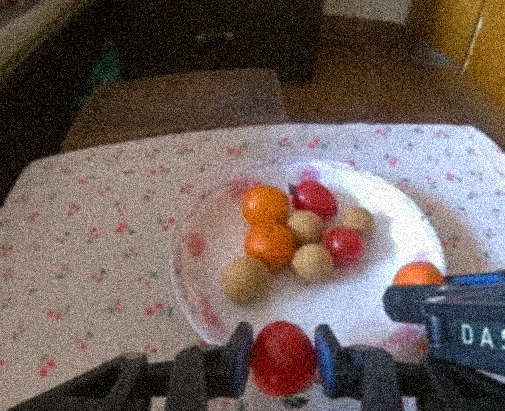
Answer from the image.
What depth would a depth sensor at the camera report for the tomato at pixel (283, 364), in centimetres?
12.7

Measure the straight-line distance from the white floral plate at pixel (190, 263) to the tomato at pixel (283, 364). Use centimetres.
10.9

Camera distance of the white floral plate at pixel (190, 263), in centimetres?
21.9

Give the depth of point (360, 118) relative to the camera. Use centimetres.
84.0

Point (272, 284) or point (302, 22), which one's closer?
point (272, 284)

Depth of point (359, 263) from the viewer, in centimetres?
23.7

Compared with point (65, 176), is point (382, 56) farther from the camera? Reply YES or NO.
YES

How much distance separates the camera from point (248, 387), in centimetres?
18.3

